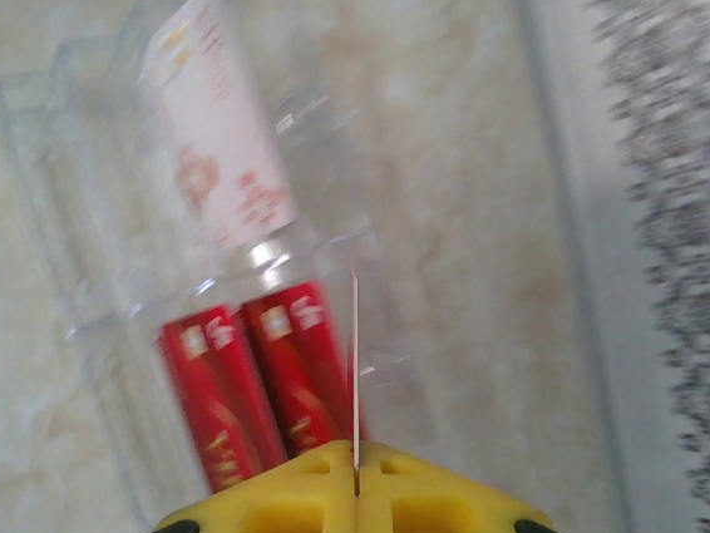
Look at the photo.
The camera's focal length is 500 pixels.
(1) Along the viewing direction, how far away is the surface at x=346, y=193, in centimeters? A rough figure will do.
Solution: 29 centimeters
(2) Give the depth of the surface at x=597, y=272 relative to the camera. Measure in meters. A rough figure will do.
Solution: 0.38 meters
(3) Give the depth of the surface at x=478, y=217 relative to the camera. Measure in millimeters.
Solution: 331 millimeters
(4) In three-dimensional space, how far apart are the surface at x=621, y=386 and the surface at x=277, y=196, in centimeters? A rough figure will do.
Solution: 33 centimeters
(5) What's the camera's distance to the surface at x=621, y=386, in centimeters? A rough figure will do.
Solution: 37 centimeters
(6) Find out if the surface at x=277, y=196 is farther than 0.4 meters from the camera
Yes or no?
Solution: no
